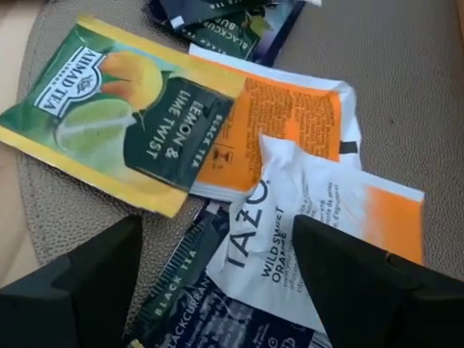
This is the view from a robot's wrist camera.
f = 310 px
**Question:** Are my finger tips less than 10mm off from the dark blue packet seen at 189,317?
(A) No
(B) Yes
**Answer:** (A)

